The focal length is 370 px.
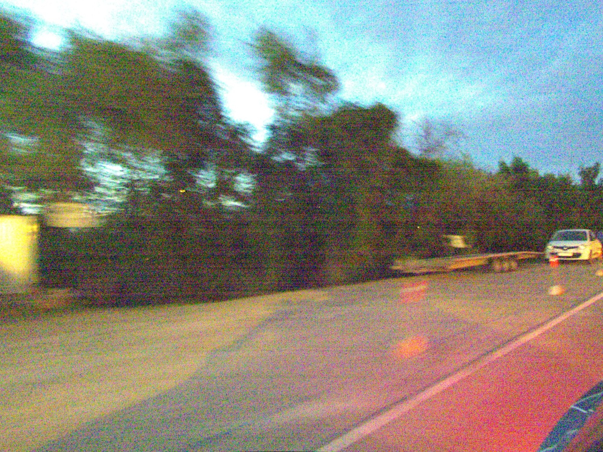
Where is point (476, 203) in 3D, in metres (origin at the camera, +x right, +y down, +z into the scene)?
(7.97, -0.98, 17.56)

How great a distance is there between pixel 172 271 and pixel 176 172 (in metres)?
2.84

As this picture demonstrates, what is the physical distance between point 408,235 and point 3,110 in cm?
1576

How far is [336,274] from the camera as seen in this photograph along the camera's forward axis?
42.8 feet

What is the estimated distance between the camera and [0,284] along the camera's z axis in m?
9.88

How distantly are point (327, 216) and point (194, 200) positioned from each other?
4811 millimetres

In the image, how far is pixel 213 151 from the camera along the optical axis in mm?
12907

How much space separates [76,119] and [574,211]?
97.3 ft

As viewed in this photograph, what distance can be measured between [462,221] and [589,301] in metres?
12.2

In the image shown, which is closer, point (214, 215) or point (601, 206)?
point (214, 215)

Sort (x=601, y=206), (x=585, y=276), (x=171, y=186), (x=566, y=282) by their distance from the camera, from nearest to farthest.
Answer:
1. (x=171, y=186)
2. (x=566, y=282)
3. (x=585, y=276)
4. (x=601, y=206)

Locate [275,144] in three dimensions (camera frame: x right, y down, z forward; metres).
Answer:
(-0.87, -2.61, 12.41)

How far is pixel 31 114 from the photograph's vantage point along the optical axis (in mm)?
6261

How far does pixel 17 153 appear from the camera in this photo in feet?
22.8

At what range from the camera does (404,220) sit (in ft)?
50.1

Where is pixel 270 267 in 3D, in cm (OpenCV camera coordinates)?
(-105, 133, 1240)

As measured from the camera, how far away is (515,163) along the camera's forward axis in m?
26.7

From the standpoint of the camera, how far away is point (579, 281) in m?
11.2

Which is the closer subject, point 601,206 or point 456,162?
point 456,162

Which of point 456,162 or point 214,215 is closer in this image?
point 214,215

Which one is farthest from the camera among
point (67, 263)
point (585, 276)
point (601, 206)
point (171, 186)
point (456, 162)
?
point (601, 206)

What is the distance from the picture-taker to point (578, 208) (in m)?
25.8

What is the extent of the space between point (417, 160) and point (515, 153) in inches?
609
